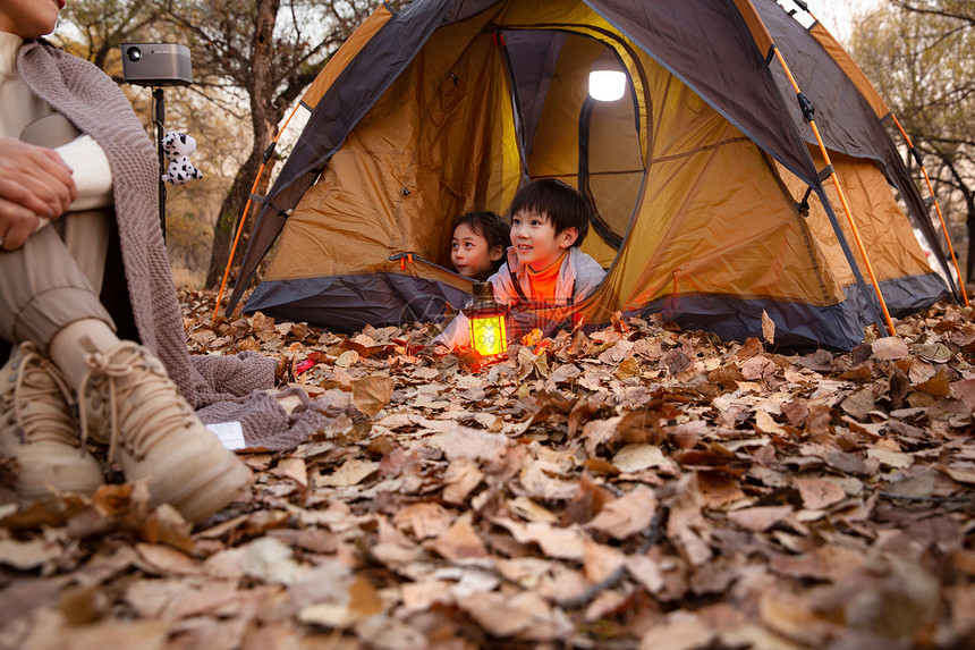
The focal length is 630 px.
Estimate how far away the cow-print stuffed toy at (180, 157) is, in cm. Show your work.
Edges: (180, 132), (180, 184)
Actual span ≈ 17.9 cm
Span in the image = 184 - 132 = 52 px
Distance = focal length · actual span / span in the image = 630 · 17.9 / 52 = 216.9 cm
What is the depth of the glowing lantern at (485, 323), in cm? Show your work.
Edges: (484, 281), (486, 356)
Actual span ≈ 31.7 cm
Span in the image = √((486 - 484)² + (356 - 281)²) = 75 px
Distance = focal length · actual span / span in the image = 630 · 31.7 / 75 = 266.3 cm
